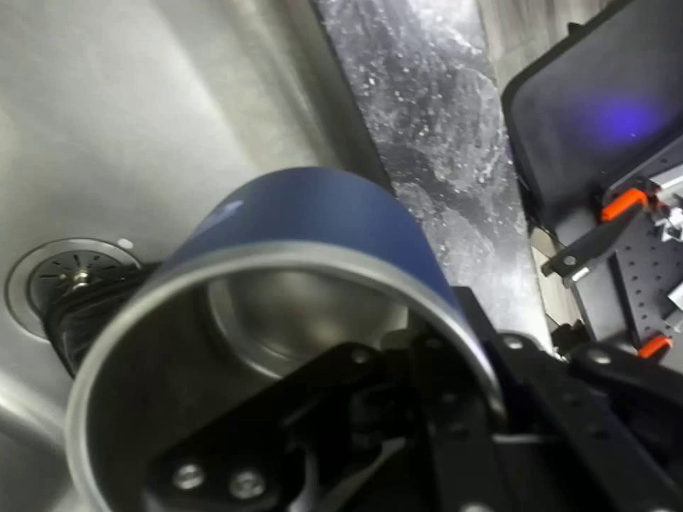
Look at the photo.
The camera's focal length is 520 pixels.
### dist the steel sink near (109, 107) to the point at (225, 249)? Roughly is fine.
The real-world distance between the steel sink near (109, 107) and the point at (225, 249) is approximately 33 centimeters.

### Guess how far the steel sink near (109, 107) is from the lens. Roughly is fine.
The steel sink near (109, 107) is at a depth of 38 centimeters.

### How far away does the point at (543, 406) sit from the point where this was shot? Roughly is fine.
Seen from the camera, the point at (543, 406) lies at a depth of 10 centimeters.

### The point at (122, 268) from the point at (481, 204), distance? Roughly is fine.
The point at (122, 268) and the point at (481, 204) are 31 centimeters apart.

